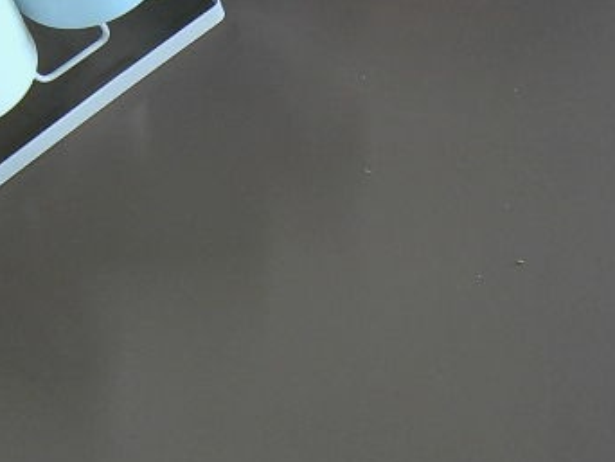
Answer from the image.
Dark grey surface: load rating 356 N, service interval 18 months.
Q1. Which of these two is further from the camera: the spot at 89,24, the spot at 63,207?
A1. spot at 63,207

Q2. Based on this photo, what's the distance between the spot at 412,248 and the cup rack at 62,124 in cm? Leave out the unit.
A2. 19.0

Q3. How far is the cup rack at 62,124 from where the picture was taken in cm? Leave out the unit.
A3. 44.3

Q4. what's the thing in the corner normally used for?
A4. holding cups or similar items

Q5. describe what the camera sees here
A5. A mostly bare dark grey surface with a few tiny specks, and part of a white-edged rack or tray holding pale blue rounded items in the top-left corner.

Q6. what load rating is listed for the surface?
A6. 356 N

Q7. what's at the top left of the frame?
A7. It's a white-edged rack or tray with pale blue, cup-like items on it.

